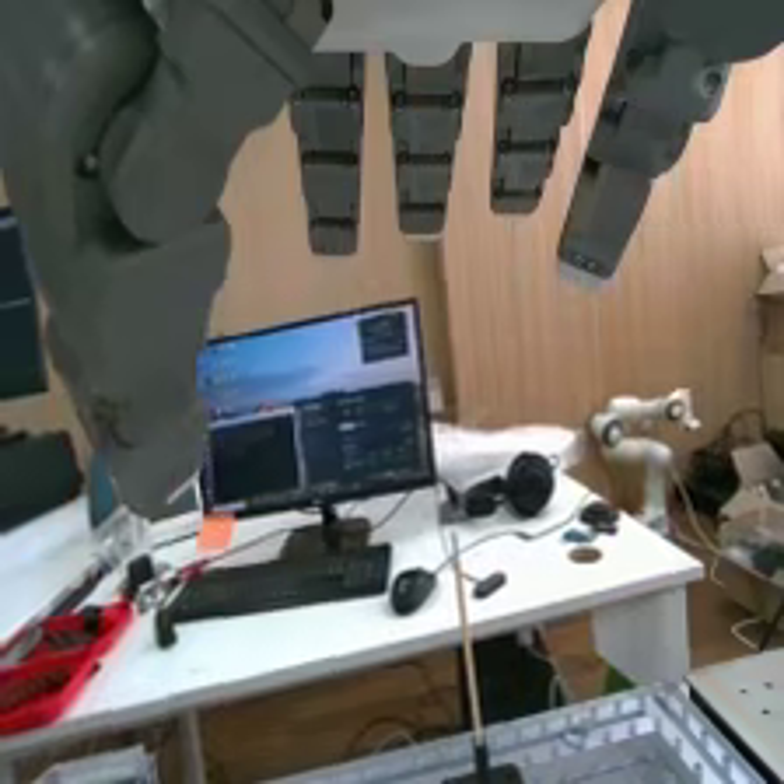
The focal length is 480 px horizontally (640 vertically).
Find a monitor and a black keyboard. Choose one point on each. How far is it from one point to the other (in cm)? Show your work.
Monitor: pixel (323, 411), depth ≈ 111.1 cm
Black keyboard: pixel (362, 572), depth ≈ 93.6 cm
Offset in the image plane ≈ 25.3 cm
Depth offset = 111.1 - 93.6 = 17.5 cm
Distance = √(offset in the image plane² + depth offset²) = √(25.3² + 17.5²) = 30.8 cm
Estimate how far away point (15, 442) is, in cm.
114.3
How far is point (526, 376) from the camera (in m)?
2.65
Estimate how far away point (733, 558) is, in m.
1.90
